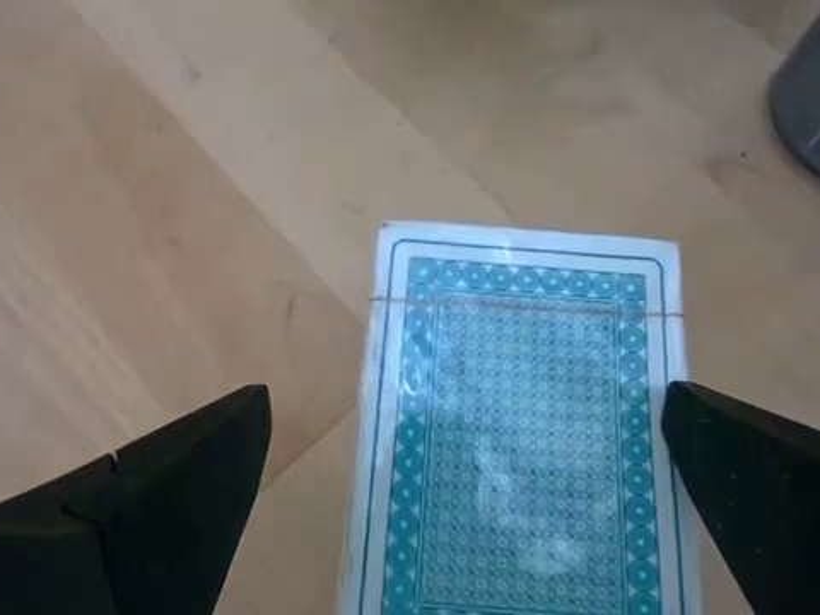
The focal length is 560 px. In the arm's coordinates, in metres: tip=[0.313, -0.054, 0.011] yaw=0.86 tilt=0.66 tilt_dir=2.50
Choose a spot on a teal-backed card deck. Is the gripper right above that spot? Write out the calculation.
Teal-backed card deck: at (521, 426)
Spot straight below the gripper: (464, 412)
Error right in the image ≈ 0.012 m
Error up in the image ≈ -0.003 m
Image right, in the arm's axes = (cos(yaw), sin(yaw)) = (cos(0.86), sin(0.86)) = (0.652, 0.758)
Image up, in the arm's axes = (-sin(yaw), cos(yaw)) = (-0.758, 0.652)
Move = error right × image right + error up × image up = 0.012 × (0.652, 0.758) + (-0.003) × (-0.758, 0.652) = (0.010, 0.007) m
New position = tip + move = (0.313, -0.054) + (0.010, 0.007) = (0.323, -0.047) m
Distance to move = √(0.010² + 0.007²) = 0.012 m
Lined up (within 0.02 m)? 0.012 < 0.02, so yes
